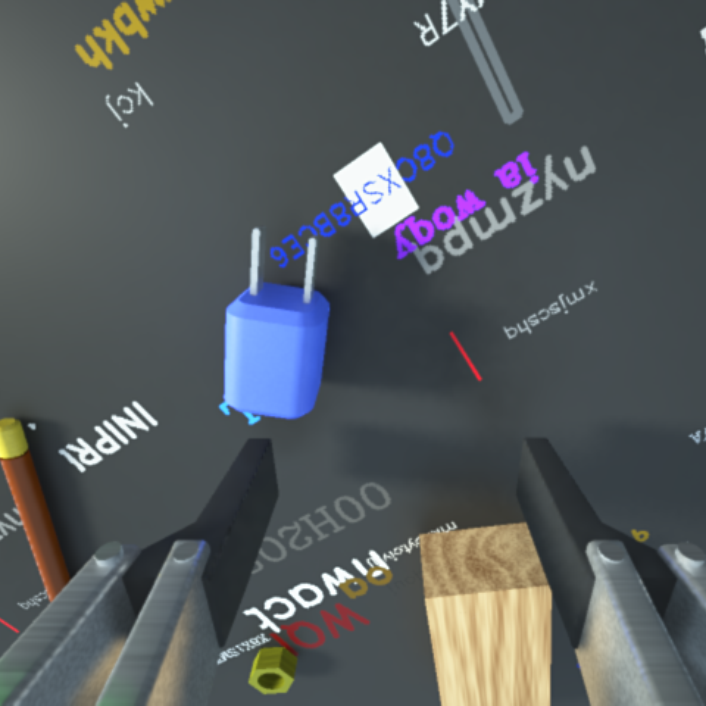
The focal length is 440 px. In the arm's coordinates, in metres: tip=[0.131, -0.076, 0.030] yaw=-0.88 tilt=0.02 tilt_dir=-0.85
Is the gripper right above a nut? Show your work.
Nut: at (274, 664)
Going straight down, the gripper lands at: (395, 440)
Offset right in the picture ≈ -0.049 m
Offset up in the picture ≈ -0.101 m
Picture right, in the arm's axes = (cos(yaw), sin(yaw)) = (cos(-0.88), sin(-0.88)) = (0.637, -0.771)
Picture up, in the arm's axes = (-sin(yaw), cos(yaw)) = (0.771, 0.637)
Move = offset right × picture right + offset up × picture up = -0.049 × (0.637, -0.771) + (-0.101) × (0.771, 0.637) = (-0.109, -0.027) m
Goal = tip + move = (0.131, -0.076) + (-0.109, -0.027) = (0.022, -0.103) m
Distance to move = √((-0.109)² + (-0.027)²) = 0.112 m
Lined up (within 0.02 m)? 0.112 ≥ 0.02, so no
